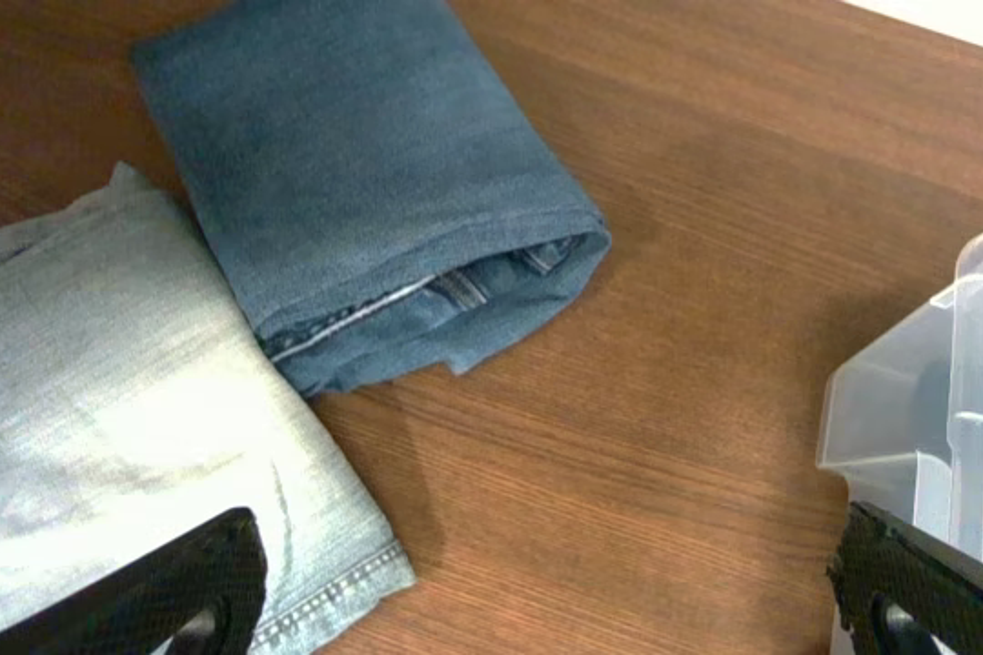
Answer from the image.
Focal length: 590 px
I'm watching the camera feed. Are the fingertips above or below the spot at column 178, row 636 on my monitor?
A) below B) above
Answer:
B) above
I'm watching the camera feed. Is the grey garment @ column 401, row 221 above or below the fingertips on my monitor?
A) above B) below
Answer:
A) above
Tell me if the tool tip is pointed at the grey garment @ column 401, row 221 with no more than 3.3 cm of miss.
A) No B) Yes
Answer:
A) No
